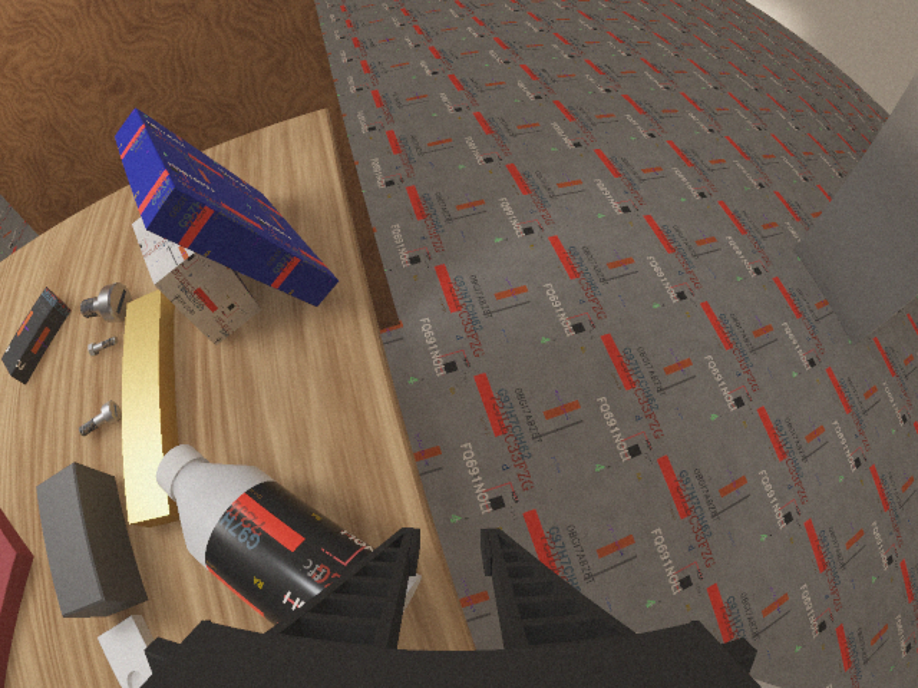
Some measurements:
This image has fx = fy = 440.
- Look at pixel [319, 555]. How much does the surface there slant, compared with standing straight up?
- 55°
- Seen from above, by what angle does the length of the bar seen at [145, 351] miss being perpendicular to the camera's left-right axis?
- 16°
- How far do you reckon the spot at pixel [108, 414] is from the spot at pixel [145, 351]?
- 0.05 m
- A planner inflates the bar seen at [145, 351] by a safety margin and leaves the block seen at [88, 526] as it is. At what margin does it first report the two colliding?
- 0.02 m
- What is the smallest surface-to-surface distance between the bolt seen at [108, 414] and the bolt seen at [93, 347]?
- 0.05 m
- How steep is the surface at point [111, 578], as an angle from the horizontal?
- 90°
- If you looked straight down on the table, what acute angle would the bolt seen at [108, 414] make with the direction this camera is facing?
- 63°
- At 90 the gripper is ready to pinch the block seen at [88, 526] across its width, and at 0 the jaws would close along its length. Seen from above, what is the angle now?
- 61°
